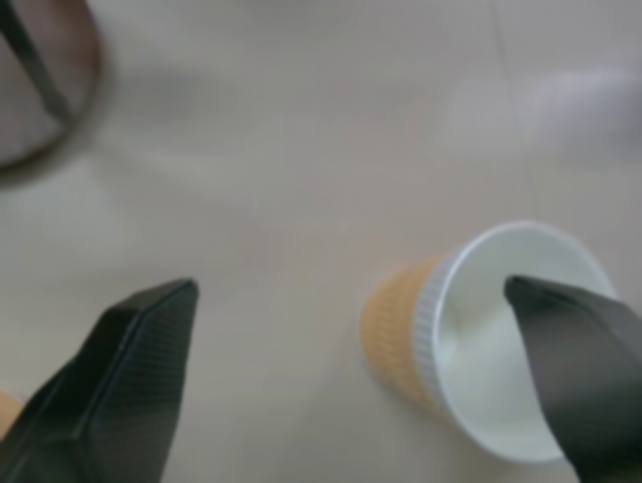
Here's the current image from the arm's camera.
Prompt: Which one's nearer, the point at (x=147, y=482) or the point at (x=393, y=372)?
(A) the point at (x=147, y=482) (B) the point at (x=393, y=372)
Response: (A)

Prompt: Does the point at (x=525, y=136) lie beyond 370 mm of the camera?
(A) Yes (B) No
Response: (B)

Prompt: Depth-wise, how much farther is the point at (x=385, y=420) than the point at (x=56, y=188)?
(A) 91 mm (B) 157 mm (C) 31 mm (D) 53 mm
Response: (C)

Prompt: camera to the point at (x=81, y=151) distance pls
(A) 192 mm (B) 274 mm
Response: (A)

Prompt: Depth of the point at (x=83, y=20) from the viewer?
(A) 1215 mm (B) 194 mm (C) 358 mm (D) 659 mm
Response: (B)

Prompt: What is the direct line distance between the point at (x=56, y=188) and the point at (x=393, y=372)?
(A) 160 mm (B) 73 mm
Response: (A)

